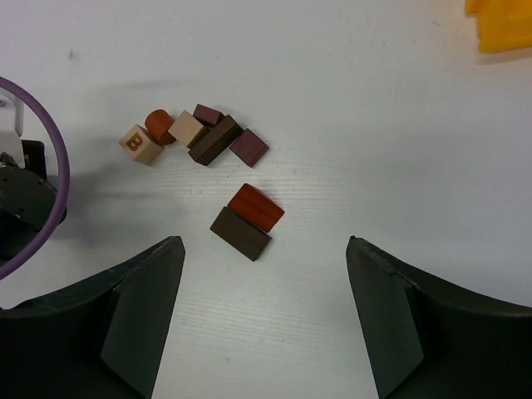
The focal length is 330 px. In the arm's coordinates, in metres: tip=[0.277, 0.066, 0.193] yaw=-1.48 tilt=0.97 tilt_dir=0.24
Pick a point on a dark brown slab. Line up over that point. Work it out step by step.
Dark brown slab: at (243, 236)
Going straight down, the gripper lands at: (305, 237)
Offset right in the image ≈ -0.062 m
Offset up in the image ≈ 0.002 m
Image right, in the arm's axes = (cos(yaw), sin(yaw)) = (cos(-1.48), sin(-1.48)) = (0.091, -0.996)
Image up, in the arm's axes = (-sin(yaw), cos(yaw)) = (0.996, 0.091)
Move = offset right × image right + offset up × image up = -0.062 × (0.091, -0.996) + 0.002 × (0.996, 0.091) = (-0.004, 0.062) m
New position = tip + move = (0.277, 0.066) + (-0.004, 0.062) = (0.273, 0.128) m
Distance to move = √((-0.004)² + 0.062²) = 0.062 m
Lined up already (within 0.02 m)? 0.062 ≥ 0.02, so no
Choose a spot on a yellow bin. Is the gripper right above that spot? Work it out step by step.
Yellow bin: at (503, 20)
Going straight down, the gripper lands at: (305, 237)
Offset right in the image ≈ 0.173 m
Offset up in the image ≈ 0.182 m
Image right, in the arm's axes = (cos(yaw), sin(yaw)) = (cos(-1.48), sin(-1.48)) = (0.091, -0.996)
Image up, in the arm's axes = (-sin(yaw), cos(yaw)) = (0.996, 0.091)
Move = offset right × image right + offset up × image up = 0.173 × (0.091, -0.996) + 0.182 × (0.996, 0.091) = (0.197, -0.156) m
New position = tip + move = (0.277, 0.066) + (0.197, -0.156) = (0.474, -0.090) m
Distance to move = √(0.197² + (-0.156)²) = 0.251 m
Lined up (within 0.02 m)? 0.251 ≥ 0.02, so no
